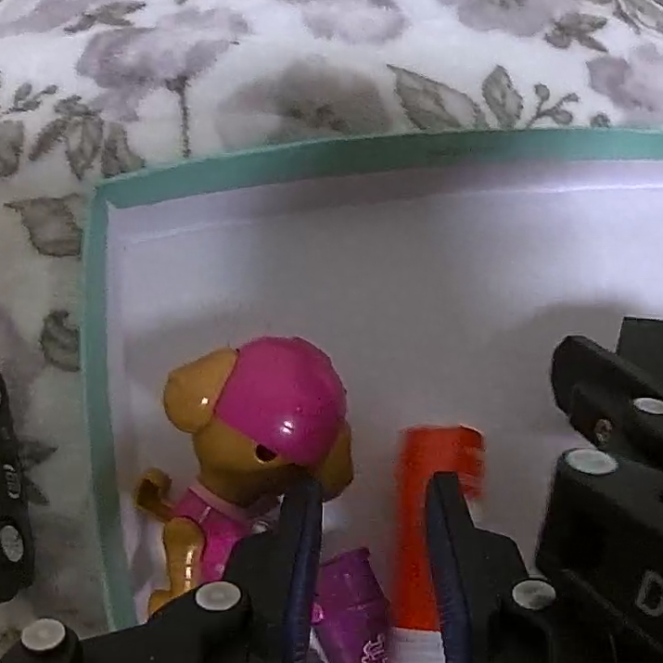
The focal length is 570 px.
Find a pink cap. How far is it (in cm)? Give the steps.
Location: (284, 399)
Opposite edges: (234, 367), (341, 423)
Size in pixels = sqrt((341 - 234)^2 + (423 - 367)^2) = 121 px
Actual size ≈ 2.7 cm
Distance = focal length * actual size / size in pixels = 570 * 2.7 / 121 = 12.7 cm
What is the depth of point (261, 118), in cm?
19.1
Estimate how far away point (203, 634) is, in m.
0.068
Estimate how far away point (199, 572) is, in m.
0.120
